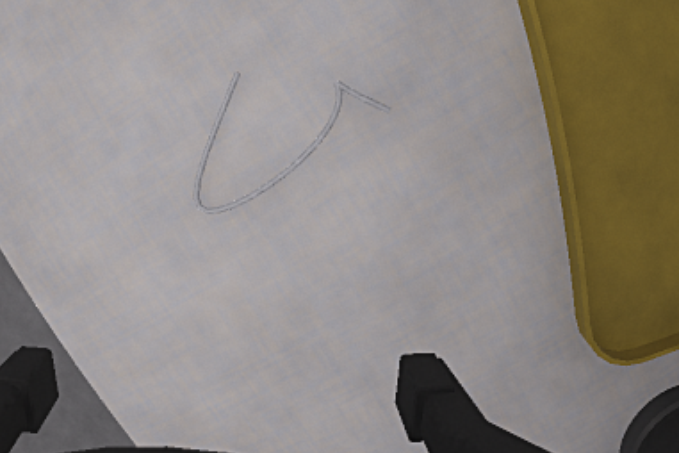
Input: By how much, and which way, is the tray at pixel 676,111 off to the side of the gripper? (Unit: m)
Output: Right by 0.260 m.
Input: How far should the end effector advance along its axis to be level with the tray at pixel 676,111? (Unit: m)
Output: 0.178 m.
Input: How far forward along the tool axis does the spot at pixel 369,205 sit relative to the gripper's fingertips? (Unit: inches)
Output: 8.2 in.
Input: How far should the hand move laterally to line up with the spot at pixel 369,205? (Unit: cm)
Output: Right by 7.0 cm.
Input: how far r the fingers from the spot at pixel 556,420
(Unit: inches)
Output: 12.6 in.
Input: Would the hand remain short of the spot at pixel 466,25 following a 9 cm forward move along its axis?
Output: Yes.
